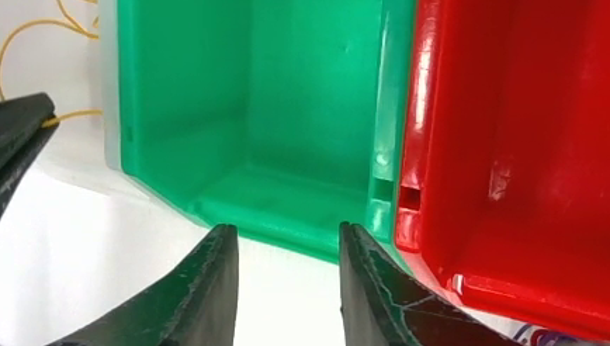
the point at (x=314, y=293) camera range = 12.4 inches
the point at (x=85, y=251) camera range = 16.0 inches
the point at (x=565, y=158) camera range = 9.3 inches
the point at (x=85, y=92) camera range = 14.4 inches
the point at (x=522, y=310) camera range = 8.4 inches
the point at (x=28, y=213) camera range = 16.9 inches
